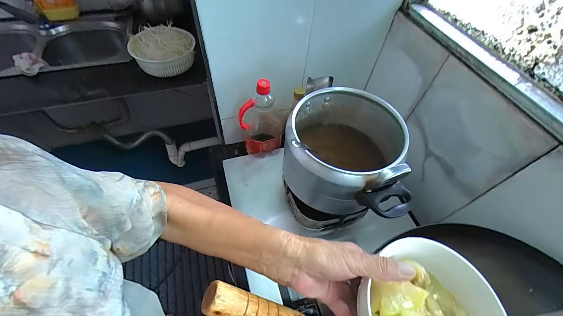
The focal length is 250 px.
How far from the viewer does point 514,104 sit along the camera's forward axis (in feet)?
1.48

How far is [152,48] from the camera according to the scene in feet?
2.81

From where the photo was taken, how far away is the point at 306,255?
0.27 meters

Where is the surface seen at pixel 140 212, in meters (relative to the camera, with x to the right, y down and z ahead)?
(-0.153, 0.059, 0.270)

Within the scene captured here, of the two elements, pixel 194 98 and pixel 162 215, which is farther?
pixel 194 98

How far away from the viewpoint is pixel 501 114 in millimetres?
468

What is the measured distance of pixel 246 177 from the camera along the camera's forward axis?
0.94m

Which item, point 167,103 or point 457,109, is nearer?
point 457,109

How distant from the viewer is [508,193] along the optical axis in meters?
0.48

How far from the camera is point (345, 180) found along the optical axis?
0.43 metres

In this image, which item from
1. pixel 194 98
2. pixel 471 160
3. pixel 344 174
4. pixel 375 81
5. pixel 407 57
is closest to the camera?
pixel 344 174

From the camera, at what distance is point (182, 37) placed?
87.6cm

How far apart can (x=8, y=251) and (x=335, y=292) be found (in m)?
0.30

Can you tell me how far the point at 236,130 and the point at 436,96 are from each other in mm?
561

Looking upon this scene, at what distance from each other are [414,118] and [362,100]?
19.0 centimetres

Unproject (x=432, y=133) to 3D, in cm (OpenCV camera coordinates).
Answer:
(37.4, -6.1, 61.8)

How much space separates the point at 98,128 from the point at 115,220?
1.33 m

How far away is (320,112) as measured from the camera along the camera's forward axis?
0.62 meters

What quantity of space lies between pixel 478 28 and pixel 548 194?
1.161 ft

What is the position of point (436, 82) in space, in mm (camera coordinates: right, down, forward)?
(362, -176, 583)

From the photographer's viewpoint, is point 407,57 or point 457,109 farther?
point 407,57

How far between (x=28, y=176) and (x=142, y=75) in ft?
2.81

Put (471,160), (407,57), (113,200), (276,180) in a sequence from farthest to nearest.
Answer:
(276,180) → (407,57) → (471,160) → (113,200)
